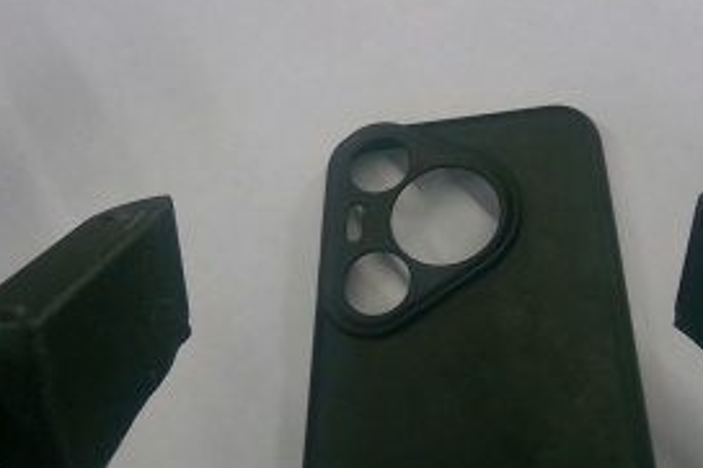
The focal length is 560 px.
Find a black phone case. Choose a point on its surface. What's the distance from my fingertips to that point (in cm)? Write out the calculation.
Where the fingertips would meet: at (436, 265), depth ≈ 11.2 cm
Black phone case: at (479, 443), depth ≈ 12.2 cm
Forward = object depth - fingertip depth = 12.2 - 11.2 = 1.0 cm
Right of the fingertips ≈ 1.0 cm
Down from the fingertips ≈ 4.0 cm
Distance = √(forward² + right² + down²) = √(1.0² + 1.0² + 4.0²) = 4.2 cm
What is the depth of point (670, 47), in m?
0.168
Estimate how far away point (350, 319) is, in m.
0.142
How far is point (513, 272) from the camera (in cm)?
13.8
